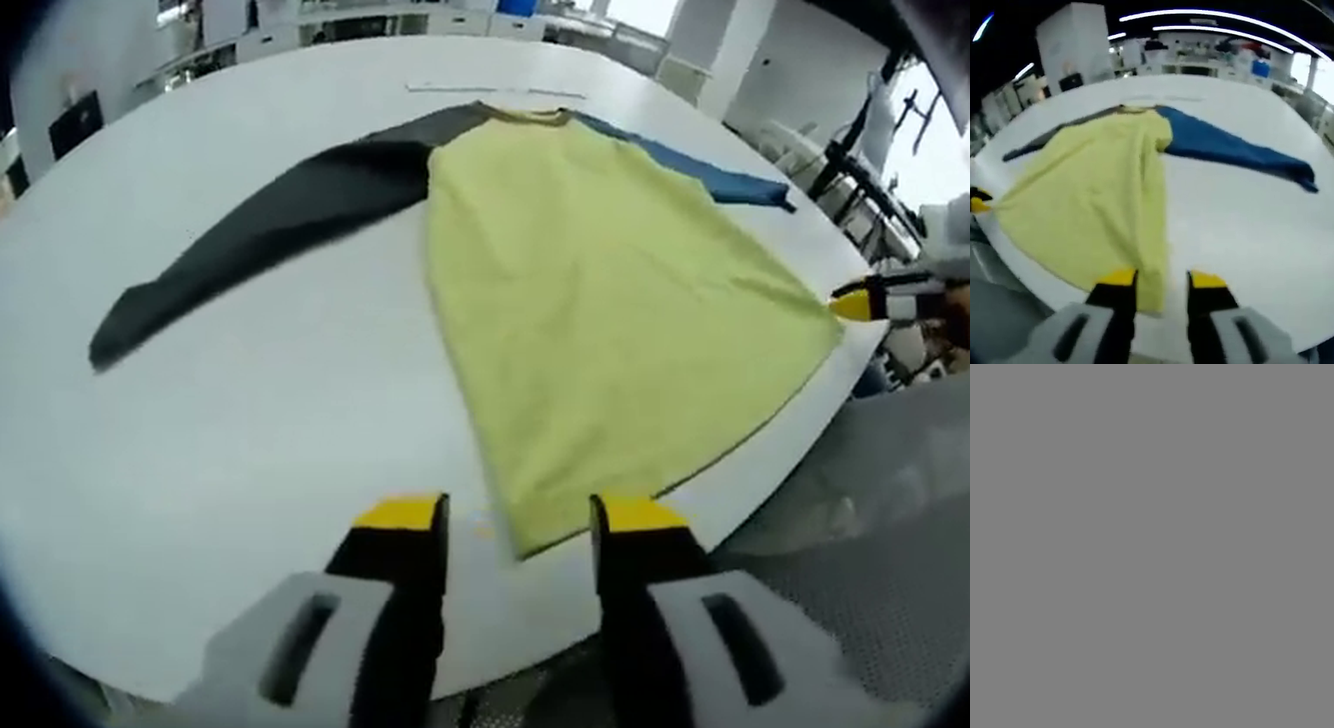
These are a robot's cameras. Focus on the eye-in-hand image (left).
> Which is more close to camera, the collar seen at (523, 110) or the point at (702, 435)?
Going with the point at (702, 435).
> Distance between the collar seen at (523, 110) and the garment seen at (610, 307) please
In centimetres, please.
Estimated: 33.5 cm.
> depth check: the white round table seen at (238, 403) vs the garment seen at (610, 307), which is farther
My answer is the garment.
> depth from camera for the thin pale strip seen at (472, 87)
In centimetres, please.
Looks like 42.8 cm.
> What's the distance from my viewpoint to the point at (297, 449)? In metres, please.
Roughly 0.152 m.
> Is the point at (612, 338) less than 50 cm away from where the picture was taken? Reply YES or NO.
YES
